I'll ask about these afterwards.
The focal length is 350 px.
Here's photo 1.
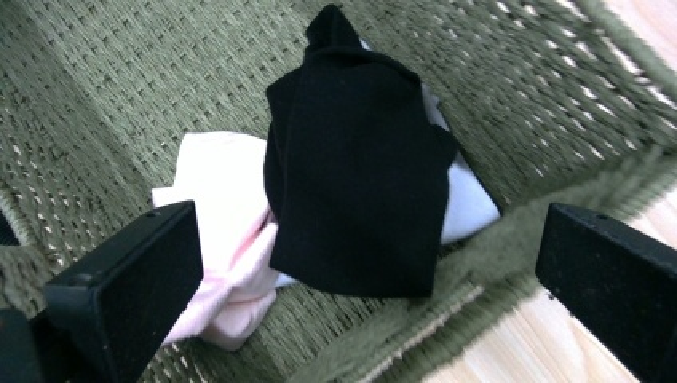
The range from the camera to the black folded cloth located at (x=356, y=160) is 0.174 meters.
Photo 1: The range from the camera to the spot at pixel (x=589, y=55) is 0.134 meters.
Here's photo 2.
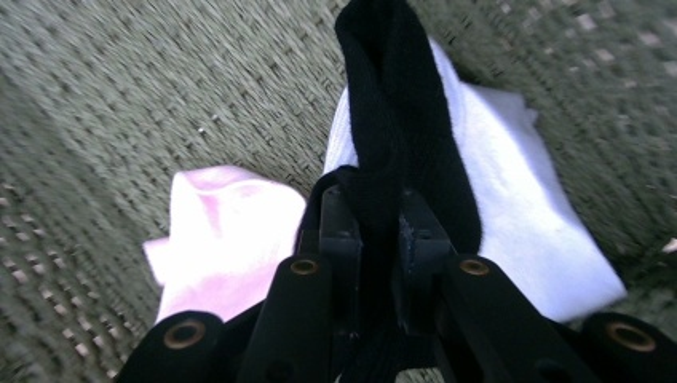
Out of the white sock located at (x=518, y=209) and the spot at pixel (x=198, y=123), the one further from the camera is the spot at pixel (x=198, y=123).
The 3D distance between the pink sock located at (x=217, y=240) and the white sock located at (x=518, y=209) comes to 0.140 meters.
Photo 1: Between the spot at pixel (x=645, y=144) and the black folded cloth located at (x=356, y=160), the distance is 0.118 meters.
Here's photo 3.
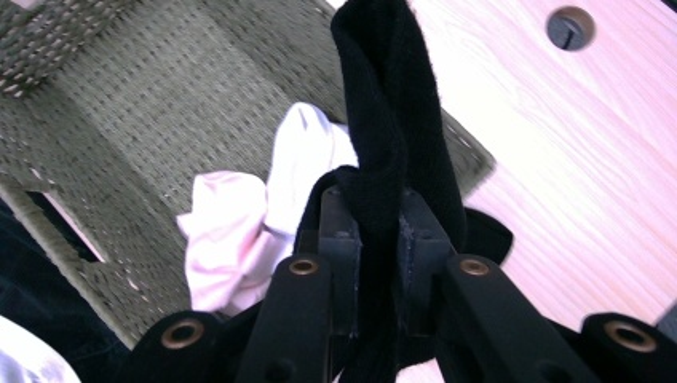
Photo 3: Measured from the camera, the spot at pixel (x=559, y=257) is 0.334 meters away.
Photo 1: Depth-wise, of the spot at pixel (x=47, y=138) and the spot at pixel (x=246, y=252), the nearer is the spot at pixel (x=246, y=252).
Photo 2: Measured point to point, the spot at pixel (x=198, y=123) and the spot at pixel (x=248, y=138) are 0.029 meters apart.
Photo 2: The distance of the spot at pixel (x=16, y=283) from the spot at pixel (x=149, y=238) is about 0.058 meters.
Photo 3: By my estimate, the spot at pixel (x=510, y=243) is 0.331 meters from the camera.
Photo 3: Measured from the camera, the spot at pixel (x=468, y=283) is 0.067 meters away.
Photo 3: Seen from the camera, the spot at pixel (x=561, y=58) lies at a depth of 0.353 meters.
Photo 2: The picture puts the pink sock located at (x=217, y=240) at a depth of 0.172 meters.
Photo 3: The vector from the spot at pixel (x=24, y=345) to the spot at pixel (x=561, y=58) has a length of 0.624 meters.
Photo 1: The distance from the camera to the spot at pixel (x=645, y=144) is 0.135 meters.
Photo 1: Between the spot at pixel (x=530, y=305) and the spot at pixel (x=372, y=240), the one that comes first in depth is the spot at pixel (x=372, y=240).
